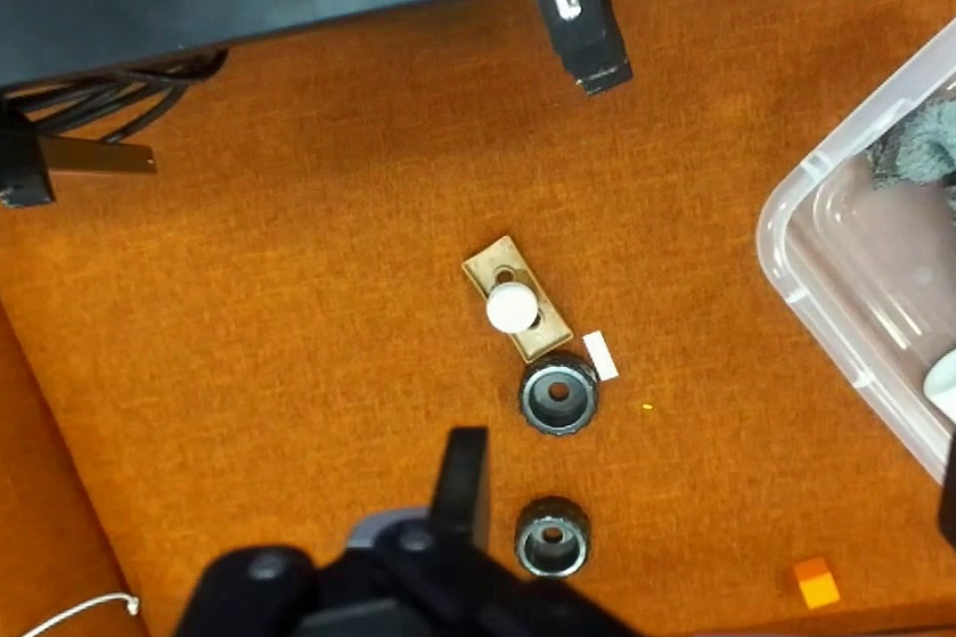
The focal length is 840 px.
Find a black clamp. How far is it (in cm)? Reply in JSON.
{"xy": [581, 23], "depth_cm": 24.6}
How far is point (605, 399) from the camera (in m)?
0.644
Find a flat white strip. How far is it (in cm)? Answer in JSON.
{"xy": [602, 357], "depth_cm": 63.3}
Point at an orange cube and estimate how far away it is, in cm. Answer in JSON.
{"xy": [818, 584], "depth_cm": 66.7}
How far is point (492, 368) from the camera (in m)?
0.638
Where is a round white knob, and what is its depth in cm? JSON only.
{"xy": [513, 308], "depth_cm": 60.0}
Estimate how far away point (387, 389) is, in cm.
64.5
